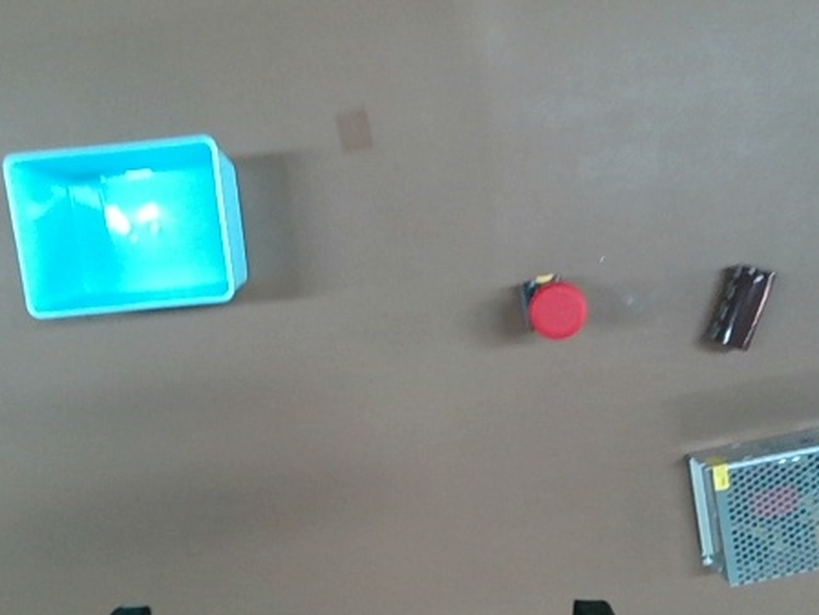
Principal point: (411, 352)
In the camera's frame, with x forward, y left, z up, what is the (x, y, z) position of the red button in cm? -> [47.2, -9.7, 2.8]
